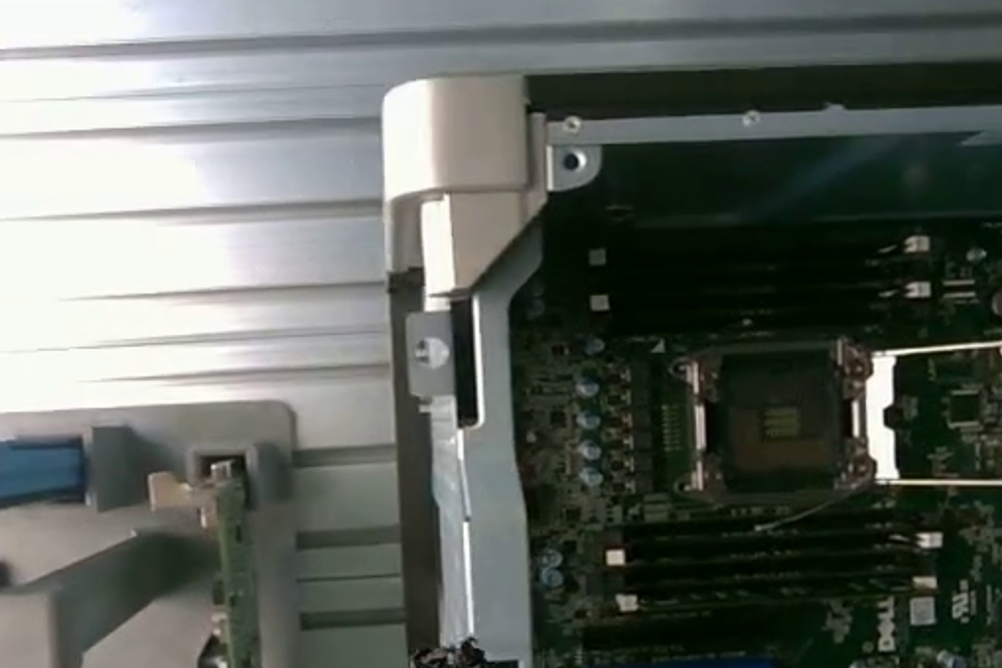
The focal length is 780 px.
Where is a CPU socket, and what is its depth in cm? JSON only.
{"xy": [778, 408], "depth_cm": 36.3}
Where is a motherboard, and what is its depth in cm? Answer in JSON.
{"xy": [782, 464], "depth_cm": 36.3}
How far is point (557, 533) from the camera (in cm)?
36.4
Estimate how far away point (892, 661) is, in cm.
37.1
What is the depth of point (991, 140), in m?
0.255
